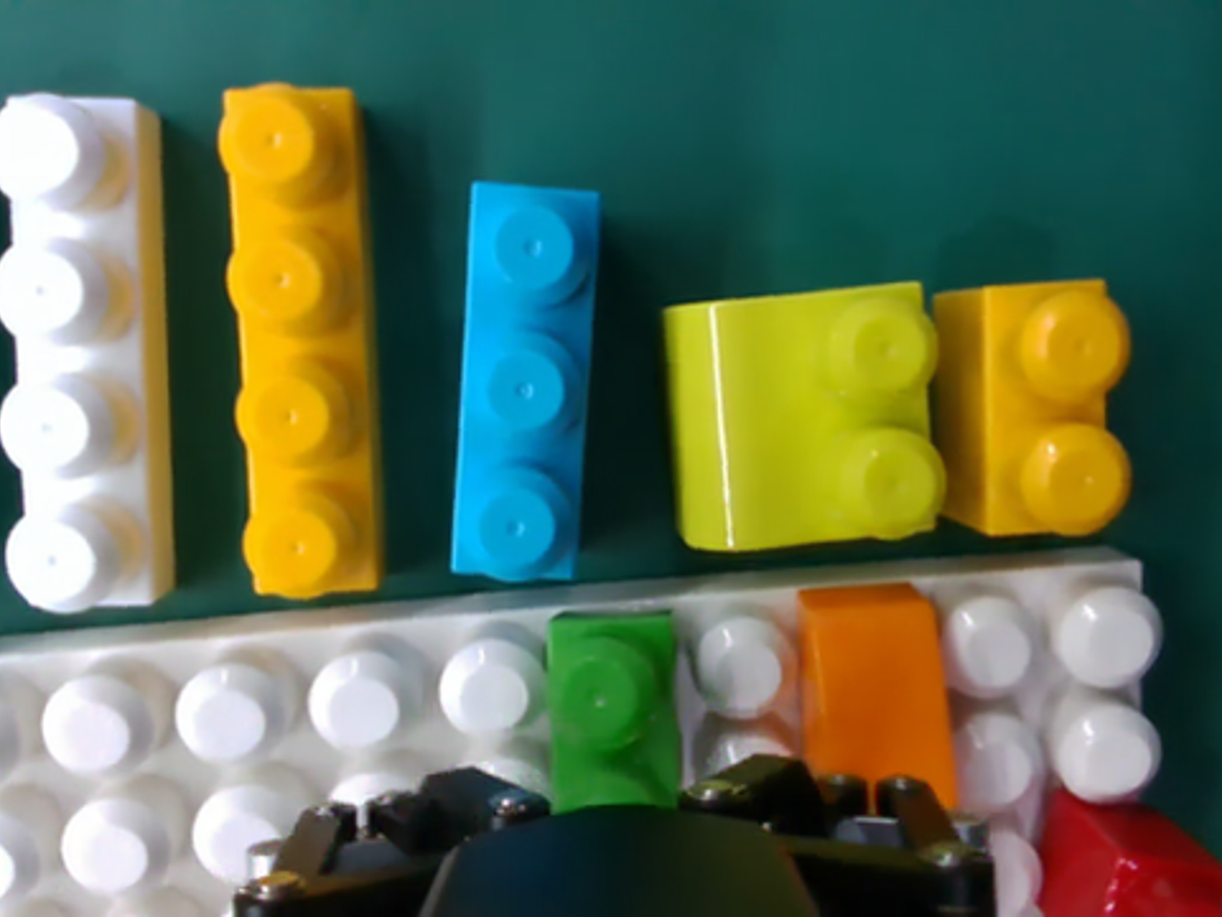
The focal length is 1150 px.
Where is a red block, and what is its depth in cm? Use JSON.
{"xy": [1129, 867], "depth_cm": 29.2}
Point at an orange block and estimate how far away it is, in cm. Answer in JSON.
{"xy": [874, 663], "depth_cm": 29.0}
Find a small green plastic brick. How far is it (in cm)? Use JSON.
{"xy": [612, 650], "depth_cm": 28.5}
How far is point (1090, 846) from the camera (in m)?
0.31
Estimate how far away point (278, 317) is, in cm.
27.7
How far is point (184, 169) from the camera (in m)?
0.31
